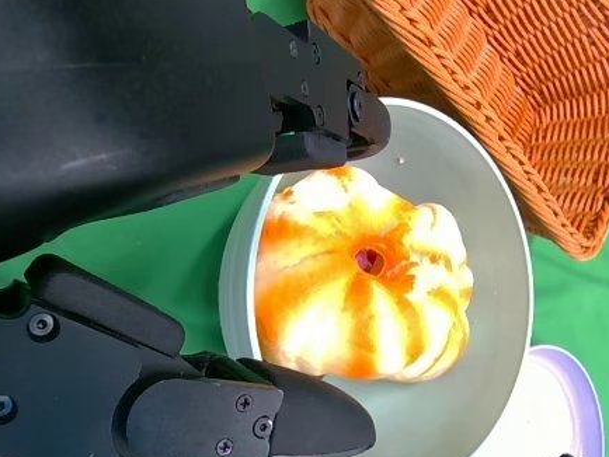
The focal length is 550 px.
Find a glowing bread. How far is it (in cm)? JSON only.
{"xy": [395, 309], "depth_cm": 24.2}
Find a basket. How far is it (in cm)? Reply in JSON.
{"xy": [528, 52], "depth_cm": 44.0}
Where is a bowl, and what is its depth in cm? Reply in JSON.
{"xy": [432, 424], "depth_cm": 33.0}
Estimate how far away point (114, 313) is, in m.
0.094
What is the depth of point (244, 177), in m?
0.333
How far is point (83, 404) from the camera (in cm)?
8.7
